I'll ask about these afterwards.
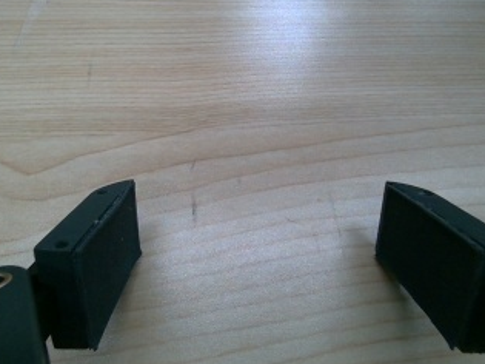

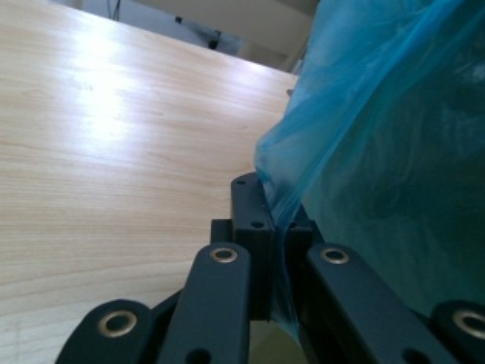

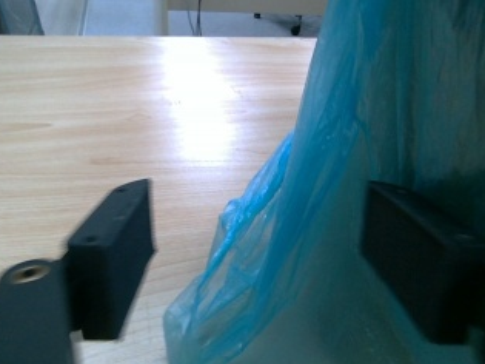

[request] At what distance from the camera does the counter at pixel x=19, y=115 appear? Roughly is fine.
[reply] 283 millimeters
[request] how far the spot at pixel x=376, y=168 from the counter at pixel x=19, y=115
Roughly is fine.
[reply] 303 millimeters
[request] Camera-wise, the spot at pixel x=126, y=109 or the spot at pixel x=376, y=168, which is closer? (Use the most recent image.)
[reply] the spot at pixel x=376, y=168
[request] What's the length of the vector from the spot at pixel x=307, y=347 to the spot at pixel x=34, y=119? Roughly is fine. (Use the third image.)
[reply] 281 millimeters
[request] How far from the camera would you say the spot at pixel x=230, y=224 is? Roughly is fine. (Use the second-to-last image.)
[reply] 91 millimeters
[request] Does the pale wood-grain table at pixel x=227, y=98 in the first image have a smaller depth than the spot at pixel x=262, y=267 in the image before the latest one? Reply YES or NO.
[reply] NO
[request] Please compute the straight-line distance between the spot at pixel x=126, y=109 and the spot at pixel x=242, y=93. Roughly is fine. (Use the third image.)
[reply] 121 millimeters
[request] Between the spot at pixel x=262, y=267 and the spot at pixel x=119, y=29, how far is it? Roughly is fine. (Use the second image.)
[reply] 405 millimeters
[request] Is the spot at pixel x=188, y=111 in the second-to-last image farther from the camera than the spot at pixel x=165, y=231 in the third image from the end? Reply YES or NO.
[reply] YES
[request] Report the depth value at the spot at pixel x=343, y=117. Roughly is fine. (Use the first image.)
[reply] 130 millimeters
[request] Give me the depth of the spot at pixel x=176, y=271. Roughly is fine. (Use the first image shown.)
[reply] 98 millimeters
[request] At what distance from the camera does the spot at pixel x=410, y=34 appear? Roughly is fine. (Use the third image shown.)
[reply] 81 millimeters
